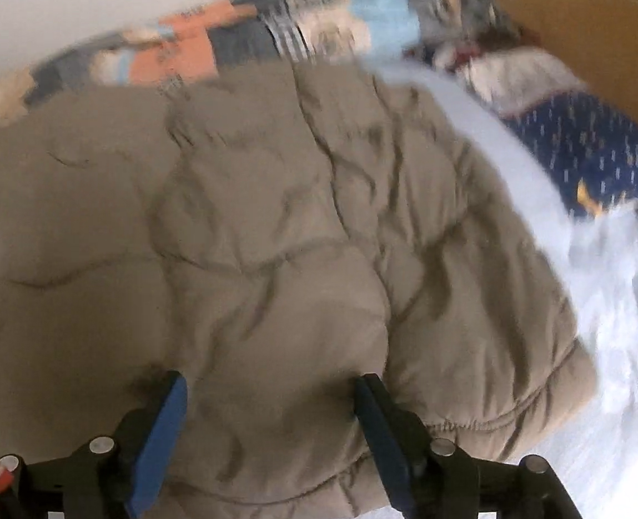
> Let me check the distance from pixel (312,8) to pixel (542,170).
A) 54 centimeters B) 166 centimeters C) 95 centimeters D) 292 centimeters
A) 54 centimeters
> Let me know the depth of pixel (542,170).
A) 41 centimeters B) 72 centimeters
A) 41 centimeters
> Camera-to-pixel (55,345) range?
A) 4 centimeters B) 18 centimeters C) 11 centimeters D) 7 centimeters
C) 11 centimeters
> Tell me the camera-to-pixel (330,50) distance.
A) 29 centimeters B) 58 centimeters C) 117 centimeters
B) 58 centimeters
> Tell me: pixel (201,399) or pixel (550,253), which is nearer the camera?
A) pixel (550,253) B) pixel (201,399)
B) pixel (201,399)
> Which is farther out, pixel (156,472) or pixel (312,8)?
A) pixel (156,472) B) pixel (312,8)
B) pixel (312,8)
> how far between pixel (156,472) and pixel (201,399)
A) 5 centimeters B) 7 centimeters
A) 5 centimeters
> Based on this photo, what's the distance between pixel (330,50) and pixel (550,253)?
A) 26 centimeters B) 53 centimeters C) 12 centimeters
B) 53 centimeters
